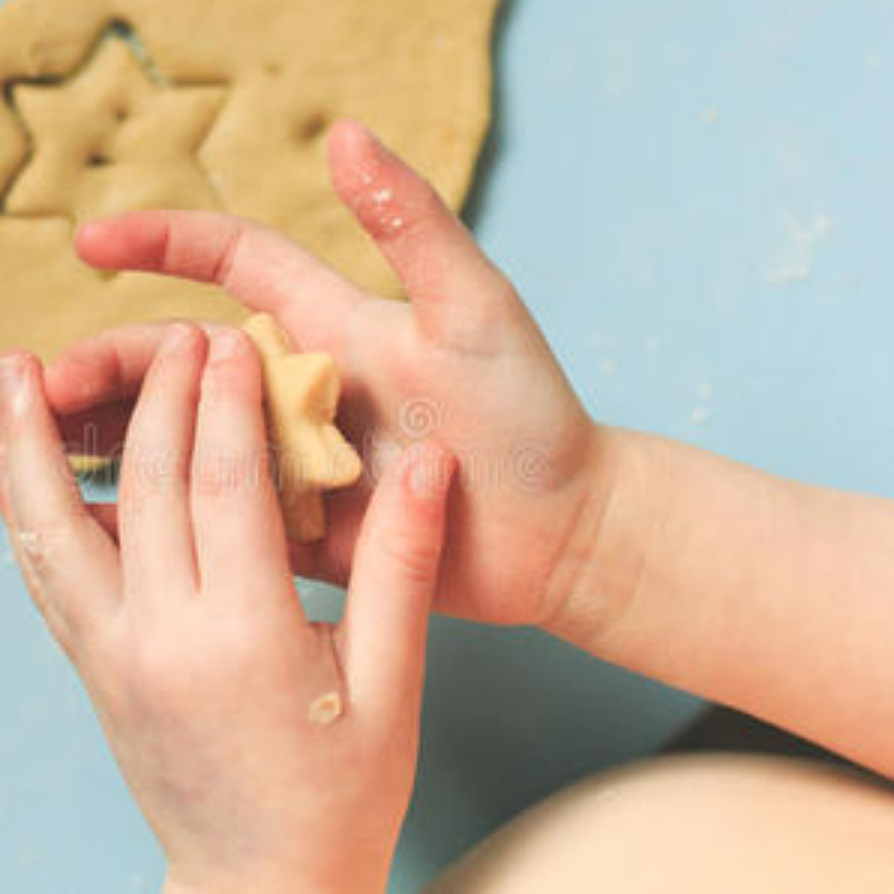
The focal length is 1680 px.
Edge to edge, how wide is the star-shaped cutout in dough at 112,142?
=> 5.3 cm.
